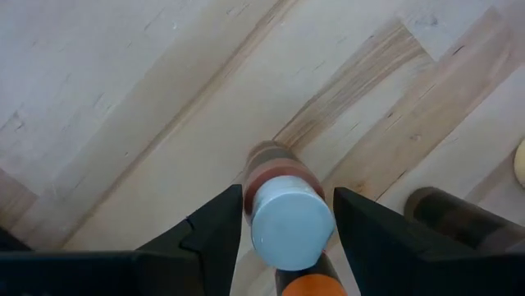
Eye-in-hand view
(1) Suppose a tracker confused the two and placed the dark brown bottle at (459, 218) at the pale-capped bottle at (282, 215)'s location. In the image, is its error toward the left or right?
Solution: left
(2) If the pale-capped bottle at (282, 215) were knocked directly away from the dark brown bottle at (459, 218), would it slide toward the right or left edge of the picture?
Solution: left
